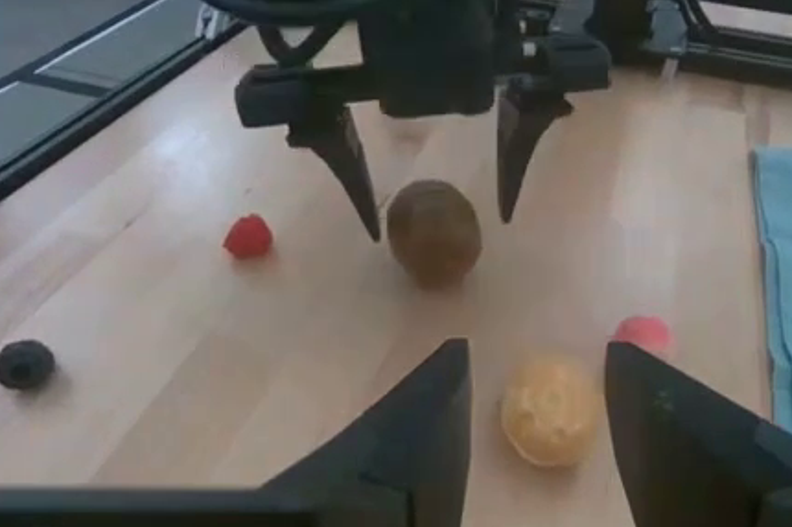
[request] The tan toy potato @ (551,406) gets reached by a sideways scan starting at the image centre if the scan goes which way, left or right?
[reply] Right.
[request] If you packed items into a bag while scanning the picture left to right, would the tan toy potato @ (551,406) go in after the round brown fruit @ (431,222)?
[reply] Yes.
